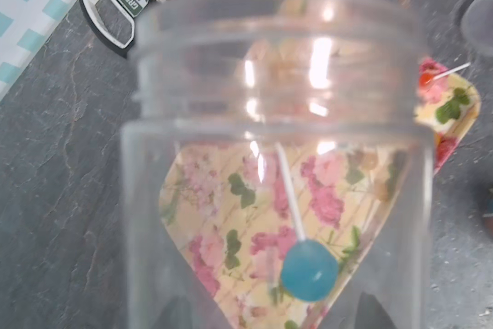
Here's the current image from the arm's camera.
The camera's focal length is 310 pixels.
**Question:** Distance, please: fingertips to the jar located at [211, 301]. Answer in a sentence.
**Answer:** The Euclidean distance from the gripper fingertips to the jar located at [211, 301] is 54 millimetres.

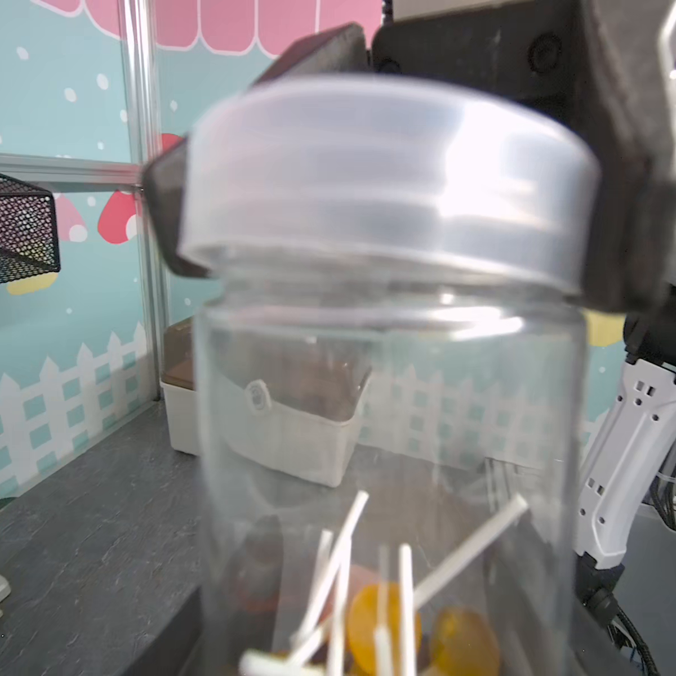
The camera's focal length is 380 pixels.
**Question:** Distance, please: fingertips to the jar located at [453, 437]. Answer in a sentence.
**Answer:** The Euclidean distance from the gripper fingertips to the jar located at [453, 437] is 56 millimetres.

